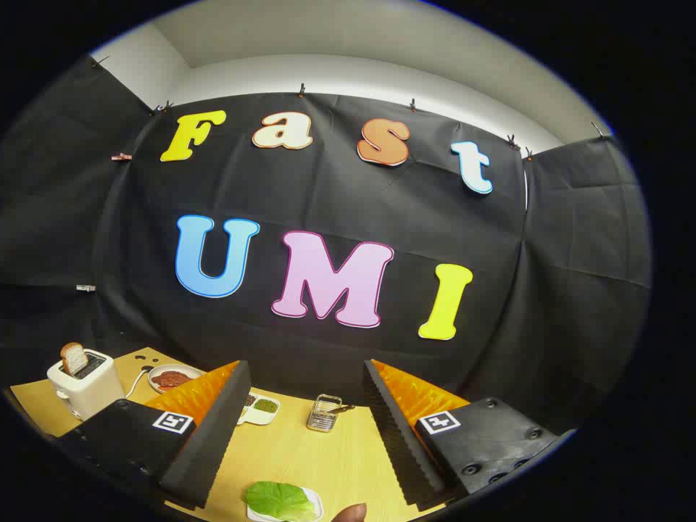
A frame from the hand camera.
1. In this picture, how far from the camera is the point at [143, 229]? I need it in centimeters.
70.7 cm.
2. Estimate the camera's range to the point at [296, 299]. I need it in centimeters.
71.6 cm from the camera.
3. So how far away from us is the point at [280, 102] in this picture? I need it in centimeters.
Close to 76.2 cm.
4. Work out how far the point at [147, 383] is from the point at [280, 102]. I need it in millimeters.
Somewhere around 1318 mm.
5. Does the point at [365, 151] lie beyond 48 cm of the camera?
yes
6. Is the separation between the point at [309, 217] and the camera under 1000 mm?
yes
